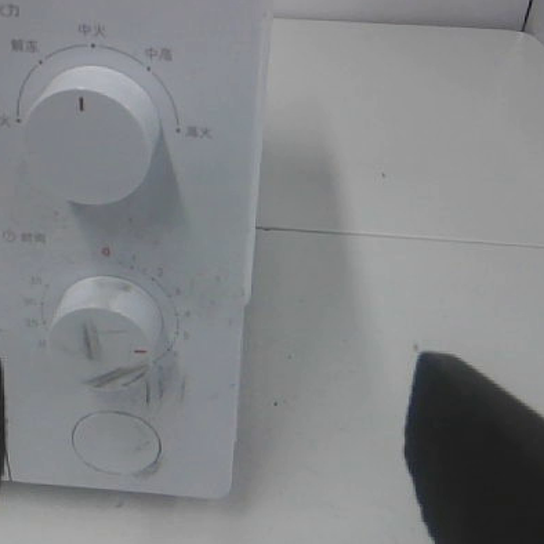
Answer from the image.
[request] For a person standing where the camera is and facing the same way, which hand, right or left, is nearer to the round button located at (x=116, y=443)?
[reply] left
[request] Which would a lidar pulse from the camera bounce back from later: the round control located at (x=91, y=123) or the round button located at (x=116, y=443)?
[reply] the round button
[request] To bring the camera into contact with one of the round button located at (x=116, y=443) or the round control, which needs more travel?
[reply] the round button
[request] Plotting raw top-origin pixel (x, y) centers on a standard y-up chart, which point sits nearer the chart's top, the round control or the round button located at (x=116, y=443)?
[reply] the round button
